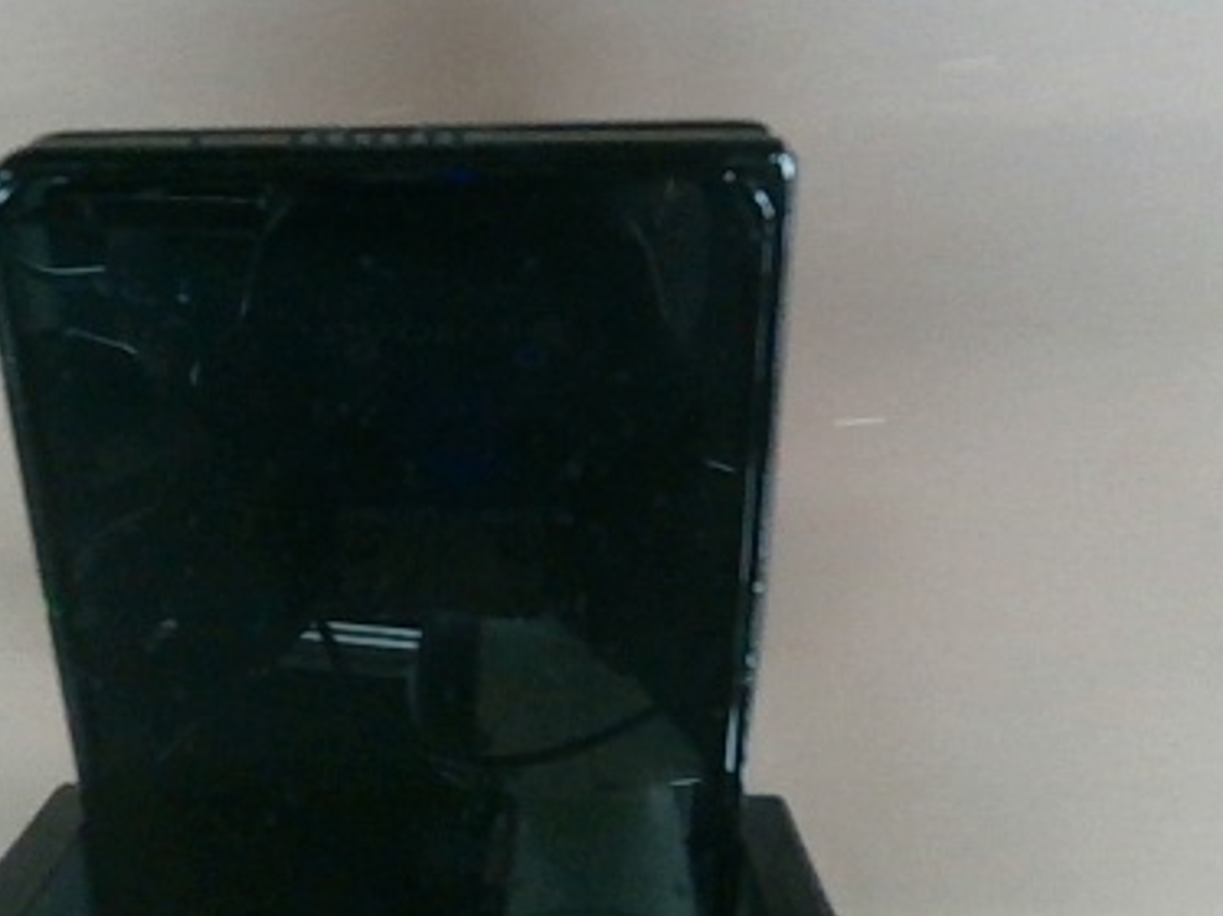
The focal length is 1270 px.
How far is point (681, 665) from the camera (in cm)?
12.1
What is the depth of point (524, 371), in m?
0.111
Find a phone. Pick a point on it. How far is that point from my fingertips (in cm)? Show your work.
Where the fingertips would meet: at (431, 842), depth ≈ 16.4 cm
Phone: at (394, 417), depth ≈ 11.3 cm
Ahead = object depth - fingertip depth = 11.3 - 16.4 = -5.1 cm
Right of the fingertips ≈ 0.0 cm
Down from the fingertips ≈ -5.7 cm
Straight-line distance = sqrt(ahead^2 + right^2 + down^2) = sqrt((-5.1)^2 + 0.0^2 + (-5.7)^2) = 7.6 cm
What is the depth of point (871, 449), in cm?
21.9
